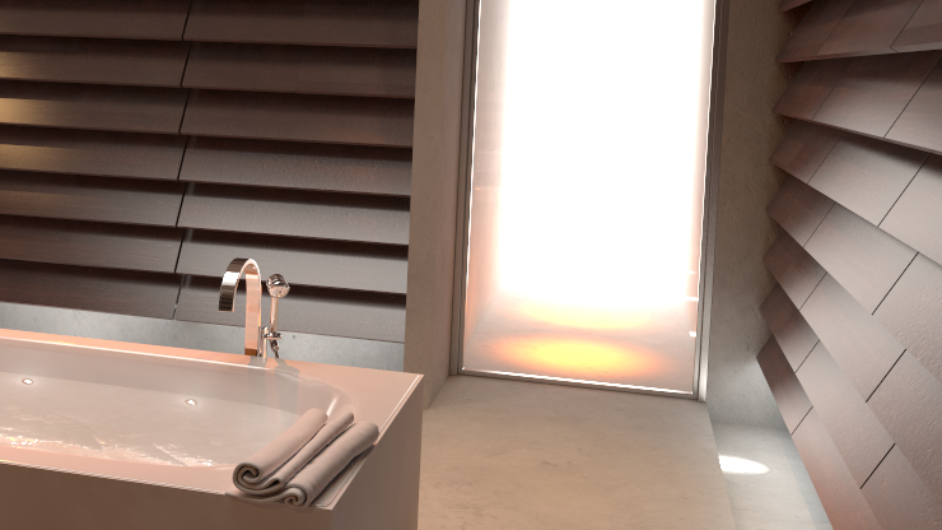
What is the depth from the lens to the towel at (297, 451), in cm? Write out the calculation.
Edges: (241, 496), (351, 411)
Actual size parallel to the image plane ≈ 26.0 cm
Apparent size = √((351 − 241)² + (496 − 411)²) = 139 px
Focal length ≈ 1130 px
Depth = focal length × actual size / apparent size = 1130 × 26.0 / 139 = 211.4 cm
